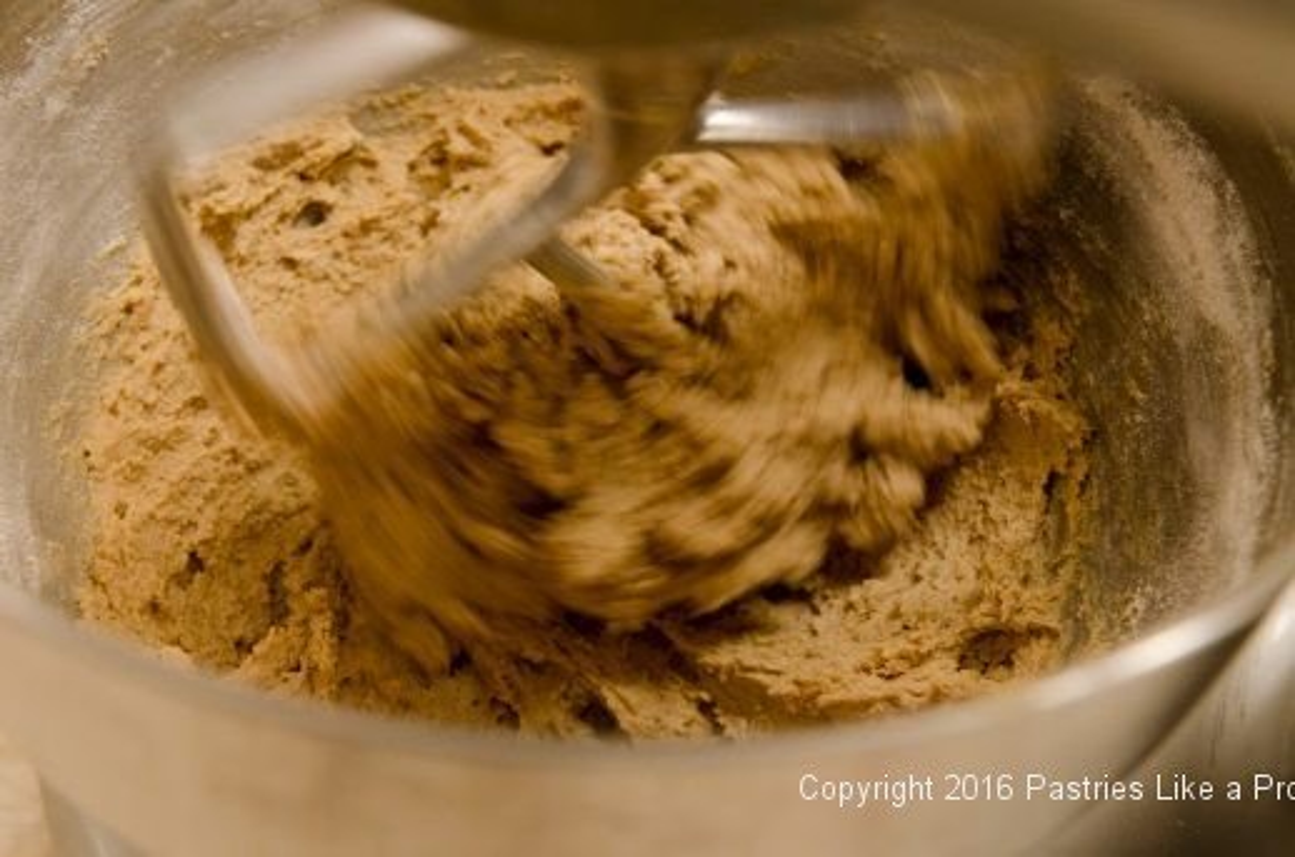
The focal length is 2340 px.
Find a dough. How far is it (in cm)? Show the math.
Pixel: (606, 438)
Edge pixels: (88, 438), (1078, 438)
Span in pixels = 1078 - 88 = 990 px
True span ≈ 18.0 cm
Depth = focal length · true span / span in pixels = 2340 · 18.0 / 990 = 42.5 cm
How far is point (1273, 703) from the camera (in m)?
0.366
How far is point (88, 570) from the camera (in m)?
0.408
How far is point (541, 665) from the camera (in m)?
0.422
